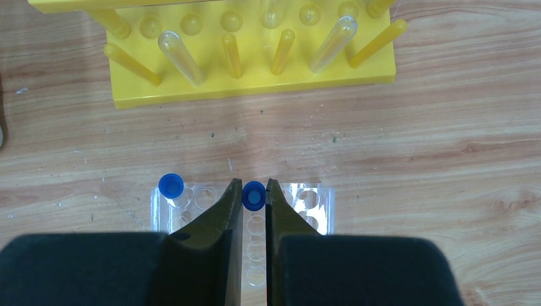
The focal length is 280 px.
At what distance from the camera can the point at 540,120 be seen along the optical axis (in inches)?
9.68

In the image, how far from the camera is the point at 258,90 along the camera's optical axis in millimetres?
224

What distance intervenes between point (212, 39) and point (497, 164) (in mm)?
272

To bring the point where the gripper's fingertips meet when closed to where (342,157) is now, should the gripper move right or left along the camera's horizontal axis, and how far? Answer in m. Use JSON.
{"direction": "right", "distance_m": 0.071}

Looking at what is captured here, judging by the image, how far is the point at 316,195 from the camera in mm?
235

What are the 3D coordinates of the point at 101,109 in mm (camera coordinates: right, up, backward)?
(-138, 35, -226)

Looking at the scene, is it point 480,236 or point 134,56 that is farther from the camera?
point 480,236

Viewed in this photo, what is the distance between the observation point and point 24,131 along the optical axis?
22.3 centimetres

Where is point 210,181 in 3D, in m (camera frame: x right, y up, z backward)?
(-0.048, -0.025, -0.230)

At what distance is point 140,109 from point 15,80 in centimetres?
10.3

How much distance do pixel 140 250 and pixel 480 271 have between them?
12.12 inches

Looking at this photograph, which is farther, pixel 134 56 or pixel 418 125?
pixel 418 125

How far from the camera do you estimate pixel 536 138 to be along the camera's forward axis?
24.6 cm

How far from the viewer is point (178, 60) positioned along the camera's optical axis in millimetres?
165

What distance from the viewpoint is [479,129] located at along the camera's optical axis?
243mm

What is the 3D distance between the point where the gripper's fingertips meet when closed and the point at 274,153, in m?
0.087

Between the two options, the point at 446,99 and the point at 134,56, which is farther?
the point at 446,99

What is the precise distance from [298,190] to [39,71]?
0.775 ft

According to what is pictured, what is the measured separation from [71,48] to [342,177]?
25.2cm

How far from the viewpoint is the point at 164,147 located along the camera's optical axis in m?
0.229

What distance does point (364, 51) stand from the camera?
7.73 inches

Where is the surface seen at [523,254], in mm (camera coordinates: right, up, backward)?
(230, -92, -245)

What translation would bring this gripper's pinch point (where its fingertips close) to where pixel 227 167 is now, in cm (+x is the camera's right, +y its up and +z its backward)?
(-2.8, 0.6, -8.2)

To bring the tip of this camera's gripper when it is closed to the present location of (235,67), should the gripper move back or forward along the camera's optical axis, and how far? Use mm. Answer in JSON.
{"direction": "forward", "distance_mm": 46}

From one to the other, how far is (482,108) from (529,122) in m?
0.046
